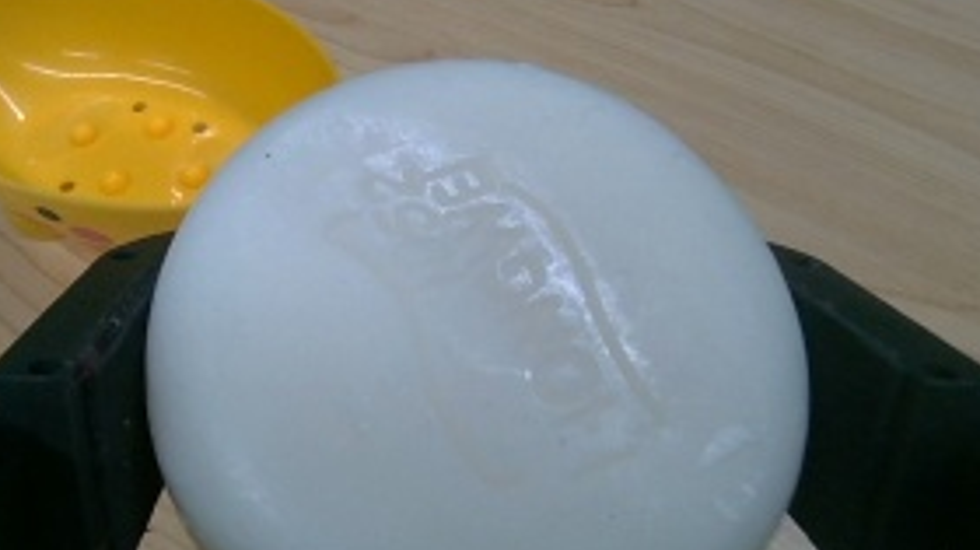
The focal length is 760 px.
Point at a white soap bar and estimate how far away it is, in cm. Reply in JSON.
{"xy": [477, 355], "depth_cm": 6.9}
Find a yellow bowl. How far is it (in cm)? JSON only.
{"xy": [82, 71], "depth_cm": 21.7}
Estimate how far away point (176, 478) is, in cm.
7.1
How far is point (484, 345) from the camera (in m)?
0.07
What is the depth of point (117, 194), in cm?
20.1
